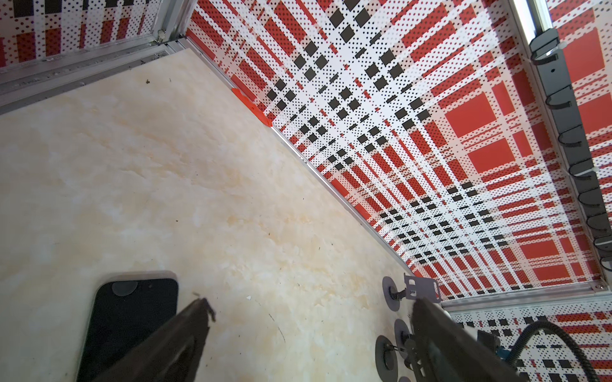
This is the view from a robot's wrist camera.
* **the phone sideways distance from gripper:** Left by 7.0 inches
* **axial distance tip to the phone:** 3.4 inches
